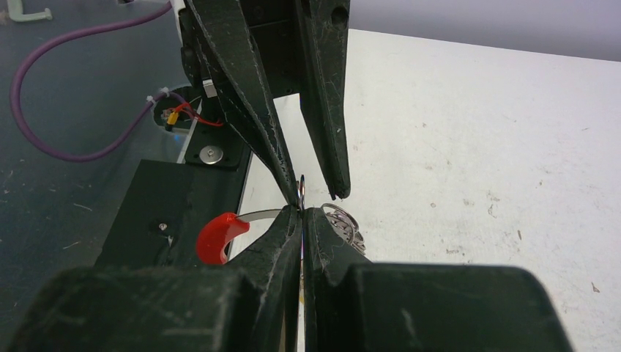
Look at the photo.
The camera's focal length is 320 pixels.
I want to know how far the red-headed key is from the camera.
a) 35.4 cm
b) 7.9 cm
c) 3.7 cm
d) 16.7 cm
d
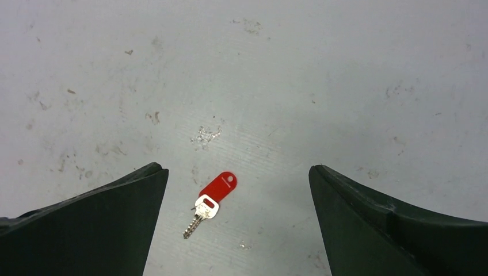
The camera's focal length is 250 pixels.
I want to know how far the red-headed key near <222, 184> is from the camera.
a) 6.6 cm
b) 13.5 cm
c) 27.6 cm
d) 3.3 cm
c
